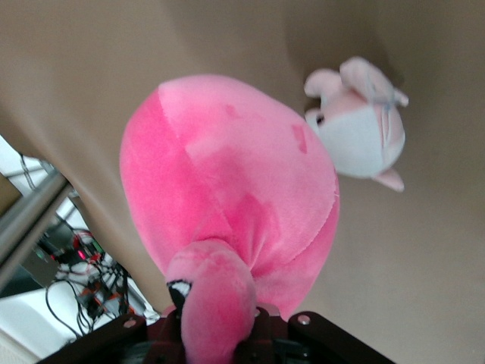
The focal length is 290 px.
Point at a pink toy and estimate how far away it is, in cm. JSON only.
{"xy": [229, 177], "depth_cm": 14.8}
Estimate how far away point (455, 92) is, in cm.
44.2
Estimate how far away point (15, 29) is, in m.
0.384
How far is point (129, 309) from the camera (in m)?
0.723
